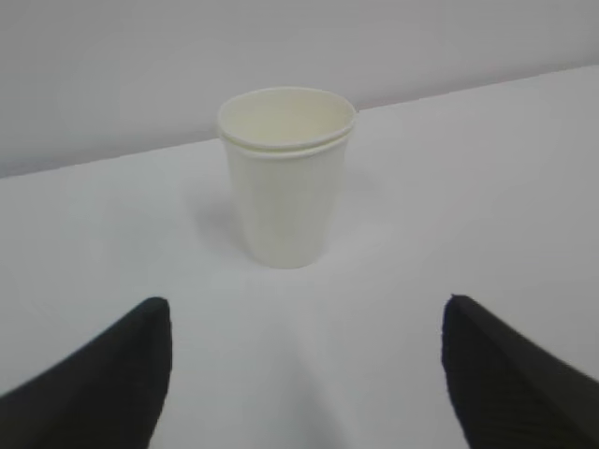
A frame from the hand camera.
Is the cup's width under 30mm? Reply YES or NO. NO
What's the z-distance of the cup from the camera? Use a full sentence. The cup appears at a camera distance of 224mm.
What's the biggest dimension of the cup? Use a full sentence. In real life, the cup is about 100mm long.
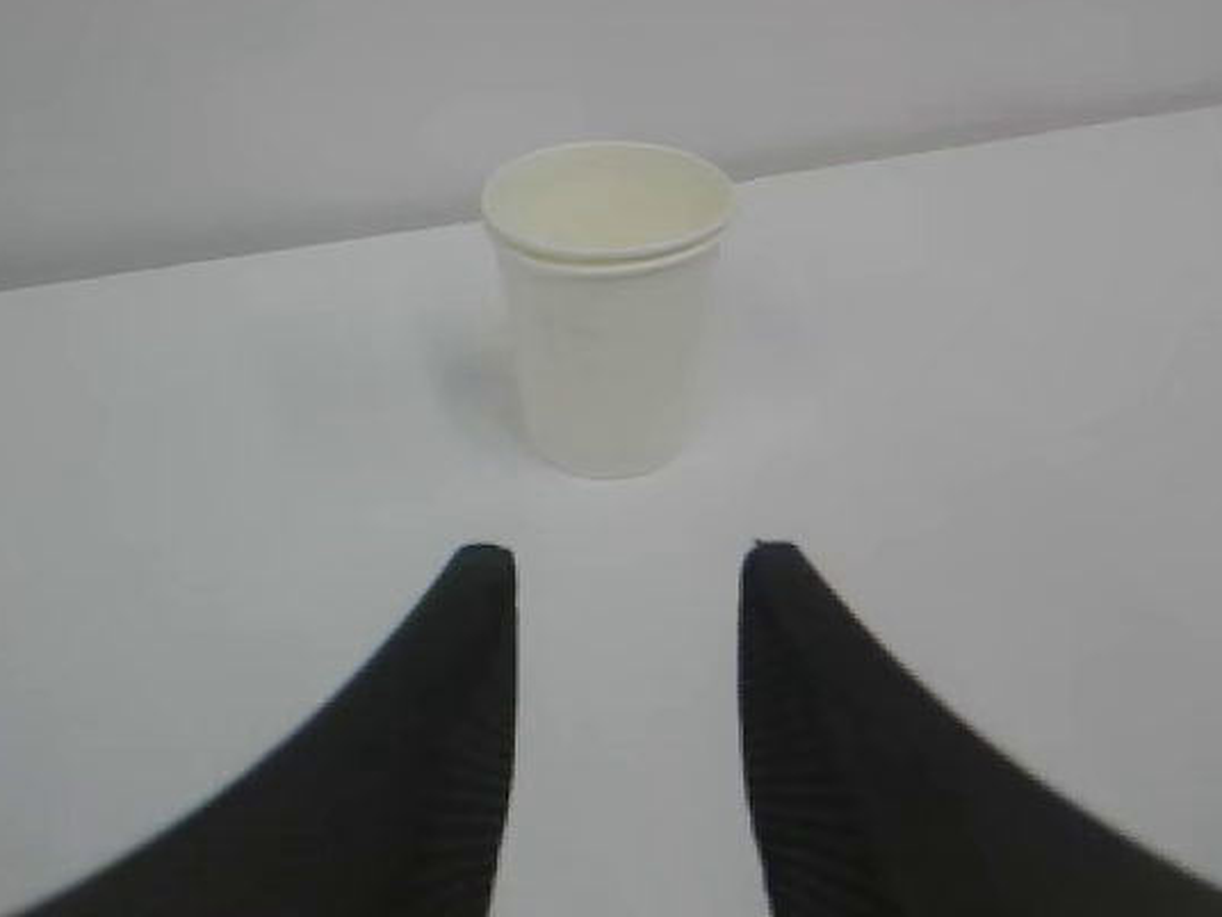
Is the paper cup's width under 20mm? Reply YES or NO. NO
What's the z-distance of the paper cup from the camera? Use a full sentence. The paper cup appears at a camera distance of 305mm.
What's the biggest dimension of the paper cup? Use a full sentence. In real life, the paper cup is about 105mm long.
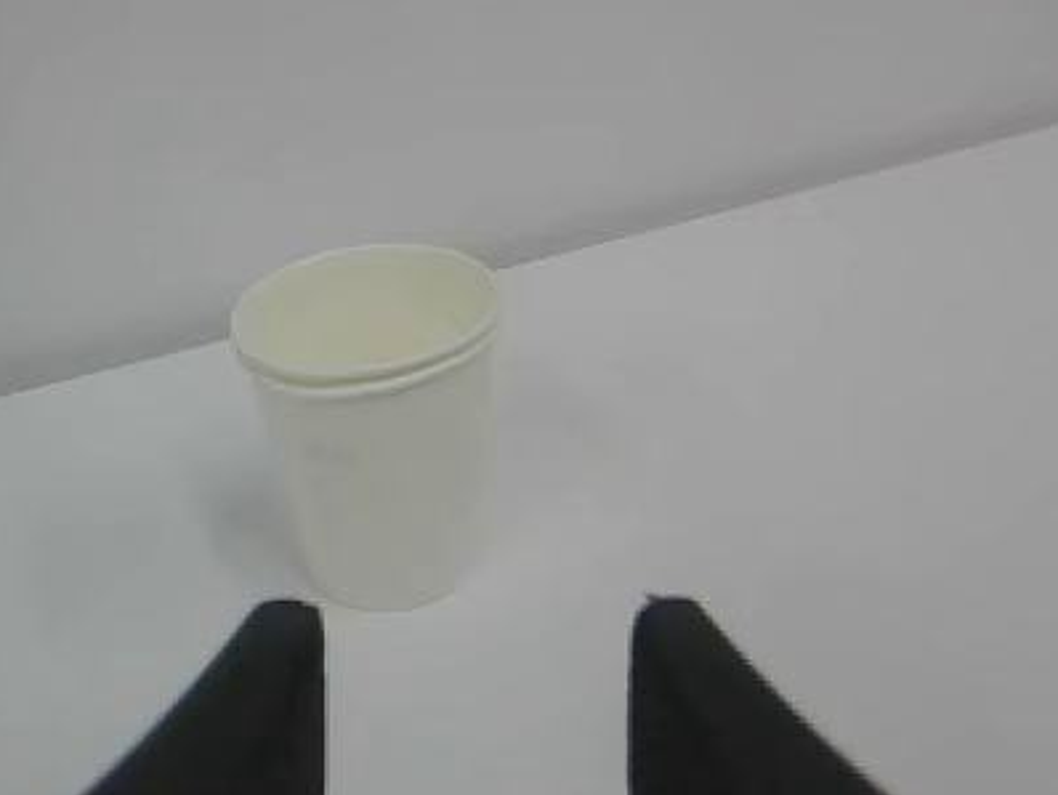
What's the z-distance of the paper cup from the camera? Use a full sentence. The paper cup appears at a camera distance of 331mm.
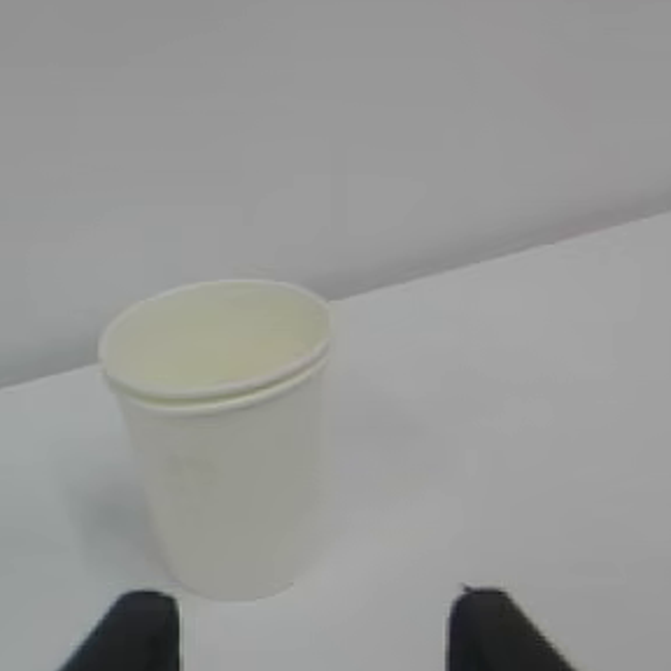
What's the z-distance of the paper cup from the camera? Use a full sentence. The paper cup appears at a camera distance of 331mm.
